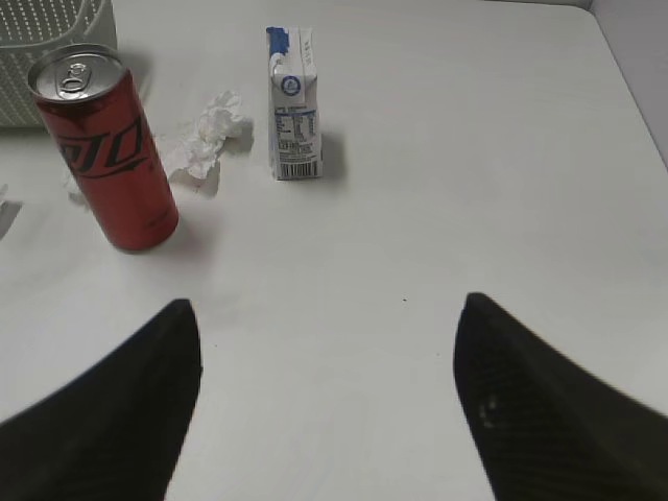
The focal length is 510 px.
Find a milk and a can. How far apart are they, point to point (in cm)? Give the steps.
Milk: at (295, 141), depth ≈ 39.6 cm
Can: at (85, 93), depth ≈ 27.8 cm
Gap in the image plane ≈ 10.4 cm
Depth gap = 39.6 - 27.8 = 11.8 cm
Total distance = sqrt(gap in the image plane^2 + depth gap^2) = sqrt(10.4^2 + 11.8^2) = 15.7 cm
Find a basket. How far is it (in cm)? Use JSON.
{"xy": [36, 26], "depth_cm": 52.8}
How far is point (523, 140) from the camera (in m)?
0.468
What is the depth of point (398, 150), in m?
0.456
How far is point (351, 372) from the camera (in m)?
0.326
